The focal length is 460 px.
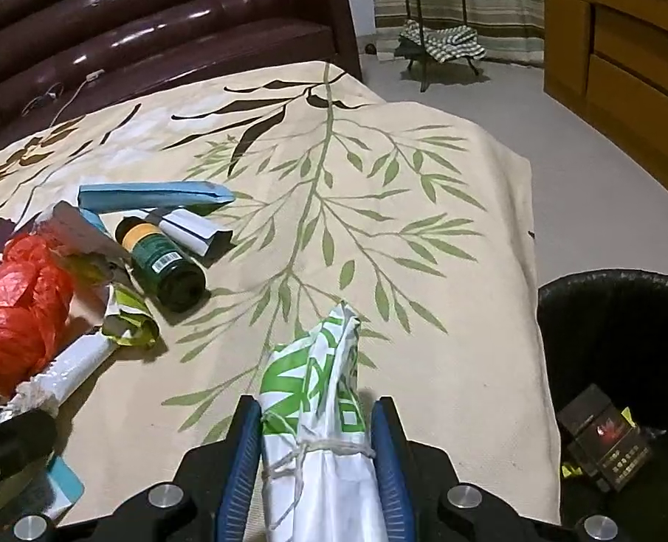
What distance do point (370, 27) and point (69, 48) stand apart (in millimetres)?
1546

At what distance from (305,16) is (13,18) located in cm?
140.4

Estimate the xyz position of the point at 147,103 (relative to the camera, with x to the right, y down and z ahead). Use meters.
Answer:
(-0.221, -0.204, 0.489)

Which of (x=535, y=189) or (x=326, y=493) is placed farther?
(x=535, y=189)

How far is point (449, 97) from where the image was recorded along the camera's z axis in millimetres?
1749

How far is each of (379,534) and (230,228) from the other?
0.178 m

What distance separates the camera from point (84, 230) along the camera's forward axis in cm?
18.1

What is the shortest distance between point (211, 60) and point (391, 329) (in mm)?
1706

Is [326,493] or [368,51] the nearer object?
[326,493]

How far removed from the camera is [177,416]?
0.496ft

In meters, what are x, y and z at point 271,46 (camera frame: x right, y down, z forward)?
(-0.233, -0.881, 1.613)

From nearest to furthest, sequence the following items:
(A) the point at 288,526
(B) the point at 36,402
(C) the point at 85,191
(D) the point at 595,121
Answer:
(A) the point at 288,526, (B) the point at 36,402, (C) the point at 85,191, (D) the point at 595,121

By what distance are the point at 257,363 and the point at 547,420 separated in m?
0.104

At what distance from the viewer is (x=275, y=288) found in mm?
190

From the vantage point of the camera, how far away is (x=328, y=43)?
1697 millimetres

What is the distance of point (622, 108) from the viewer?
1215mm

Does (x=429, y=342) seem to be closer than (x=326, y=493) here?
No

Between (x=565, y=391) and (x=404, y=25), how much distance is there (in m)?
1.979

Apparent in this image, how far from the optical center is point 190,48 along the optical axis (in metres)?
1.736

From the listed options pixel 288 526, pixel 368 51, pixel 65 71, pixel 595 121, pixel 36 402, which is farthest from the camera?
pixel 368 51

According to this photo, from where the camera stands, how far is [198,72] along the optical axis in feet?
5.079

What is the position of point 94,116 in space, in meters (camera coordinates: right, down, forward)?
(-0.306, -0.205, 0.508)

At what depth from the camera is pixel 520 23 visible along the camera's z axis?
70.25 inches
